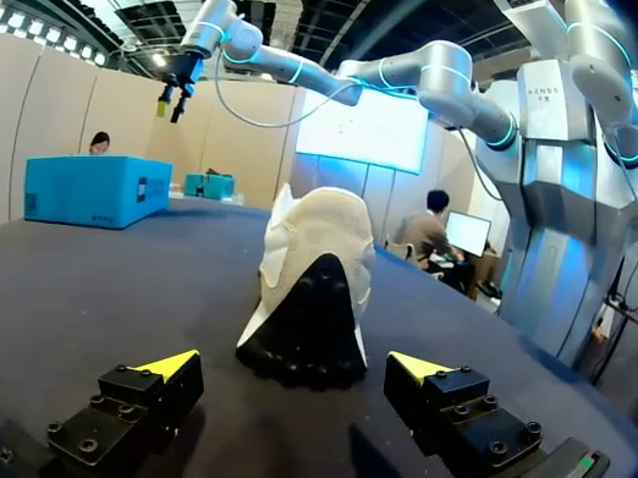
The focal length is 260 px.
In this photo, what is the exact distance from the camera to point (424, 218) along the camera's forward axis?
83.18 inches

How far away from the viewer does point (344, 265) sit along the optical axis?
0.463 feet

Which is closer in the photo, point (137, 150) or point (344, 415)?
point (344, 415)

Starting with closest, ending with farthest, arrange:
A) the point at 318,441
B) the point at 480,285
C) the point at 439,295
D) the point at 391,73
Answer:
the point at 318,441
the point at 439,295
the point at 391,73
the point at 480,285

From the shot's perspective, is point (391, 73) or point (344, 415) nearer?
point (344, 415)

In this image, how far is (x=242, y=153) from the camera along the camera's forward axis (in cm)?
236.8

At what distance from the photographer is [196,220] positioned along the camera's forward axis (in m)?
0.592

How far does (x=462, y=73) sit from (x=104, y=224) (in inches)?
31.68

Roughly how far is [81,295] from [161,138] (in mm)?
2784

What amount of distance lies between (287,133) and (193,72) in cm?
195.9

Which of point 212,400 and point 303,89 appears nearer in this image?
point 212,400

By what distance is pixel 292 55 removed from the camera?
0.657m

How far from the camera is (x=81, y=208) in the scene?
1.111 feet

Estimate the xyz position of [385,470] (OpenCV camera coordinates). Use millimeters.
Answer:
(38, 115, 88)

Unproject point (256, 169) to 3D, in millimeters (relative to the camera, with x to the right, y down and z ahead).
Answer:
(-599, -683, 2395)

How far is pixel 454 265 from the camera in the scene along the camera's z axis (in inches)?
84.25

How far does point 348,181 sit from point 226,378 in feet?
7.733

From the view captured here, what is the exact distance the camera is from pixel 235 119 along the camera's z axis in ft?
7.600

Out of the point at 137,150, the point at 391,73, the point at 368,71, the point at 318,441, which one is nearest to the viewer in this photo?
the point at 318,441

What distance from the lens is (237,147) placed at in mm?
2356

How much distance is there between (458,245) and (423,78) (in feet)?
7.834

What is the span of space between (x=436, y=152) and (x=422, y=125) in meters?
0.775

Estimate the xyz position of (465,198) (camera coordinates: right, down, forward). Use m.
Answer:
(1.748, -0.503, 2.716)
